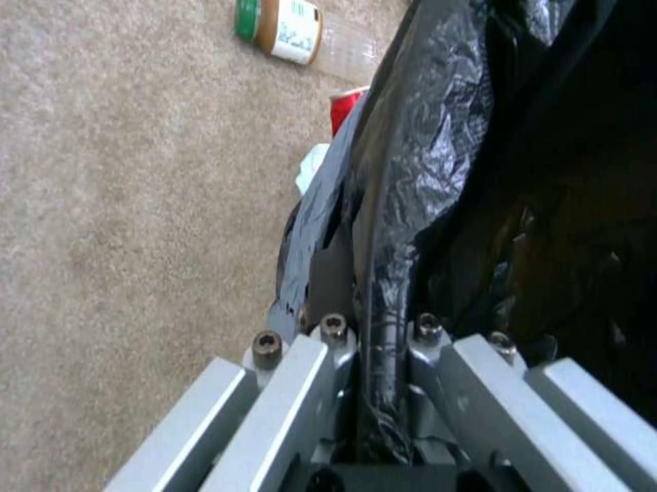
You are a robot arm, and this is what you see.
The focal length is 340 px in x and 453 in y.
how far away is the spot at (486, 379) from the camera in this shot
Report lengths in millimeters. 72 mm
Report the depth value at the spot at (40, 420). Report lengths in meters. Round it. 0.22 m
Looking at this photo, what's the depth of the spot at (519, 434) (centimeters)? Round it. 6 cm
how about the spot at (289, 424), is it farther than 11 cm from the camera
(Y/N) N
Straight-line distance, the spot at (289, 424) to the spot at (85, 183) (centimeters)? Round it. 29 cm
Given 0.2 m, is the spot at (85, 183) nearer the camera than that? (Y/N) N
